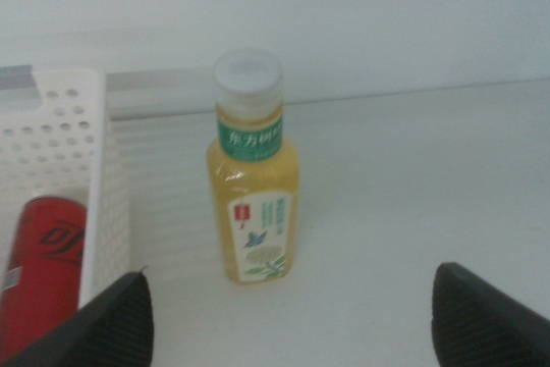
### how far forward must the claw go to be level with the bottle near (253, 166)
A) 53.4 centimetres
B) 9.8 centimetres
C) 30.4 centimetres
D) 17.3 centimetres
D

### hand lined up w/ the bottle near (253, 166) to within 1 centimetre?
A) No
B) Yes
A

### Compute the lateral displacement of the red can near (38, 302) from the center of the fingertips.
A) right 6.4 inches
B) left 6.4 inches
B

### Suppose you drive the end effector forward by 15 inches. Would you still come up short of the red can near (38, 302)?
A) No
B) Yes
A

